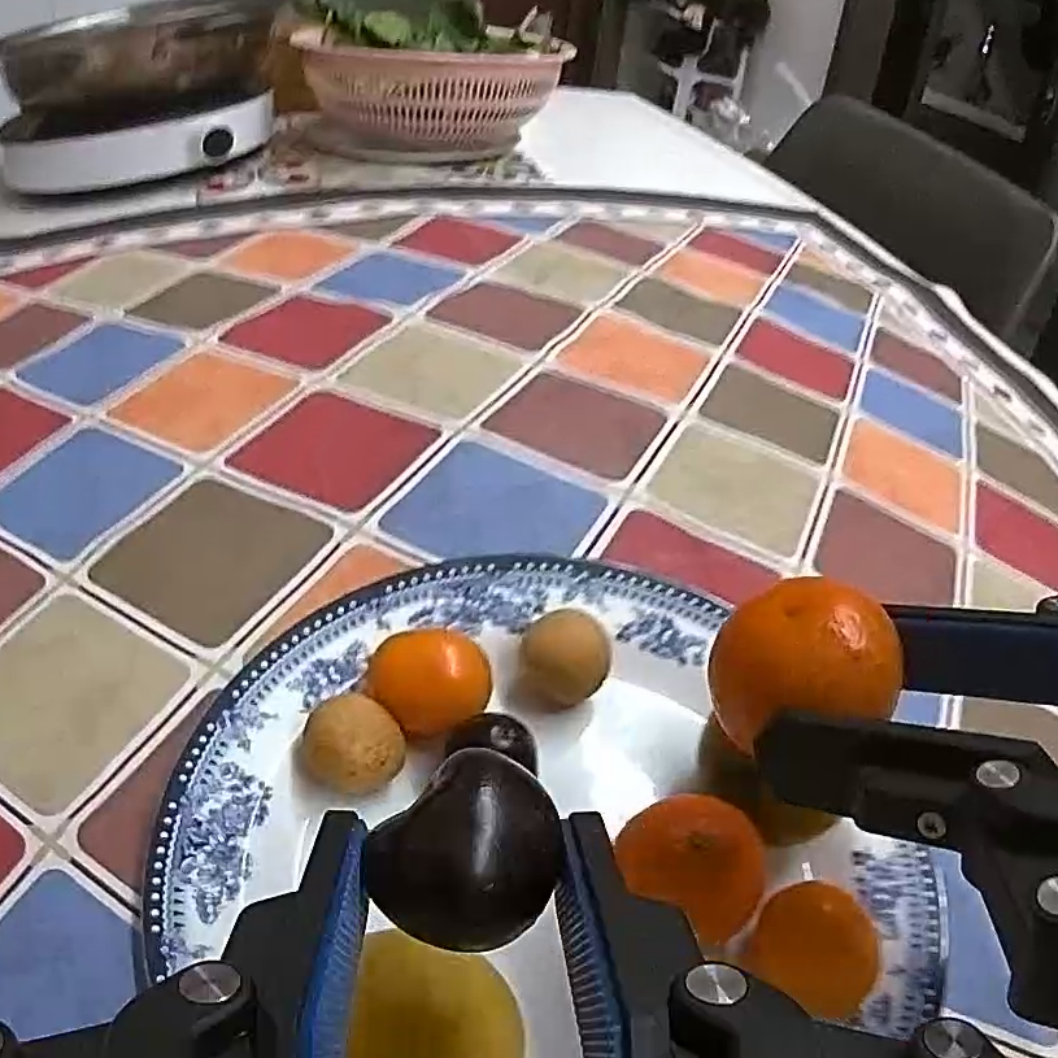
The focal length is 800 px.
Scanning this photo from top to bottom, which do you reach first, the yellow pear or the dark purple plum?
1: the yellow pear
2: the dark purple plum
-> 2: the dark purple plum
To make the centring error on the blue-and-white plate at [264, 778] worse, should the camera be rotated left or right?
1: right
2: left
-> 1: right
If you cut the picture in two and binned the half with the part of the blue-and-white plate at [264, 778], which half, left or right, did you bin?
1: left
2: right
-> 1: left
If the gripper ignored the item closer to the image's top edge, which of the yellow pear or the dark purple plum would it pick?
1: the yellow pear
2: the dark purple plum
-> 1: the yellow pear
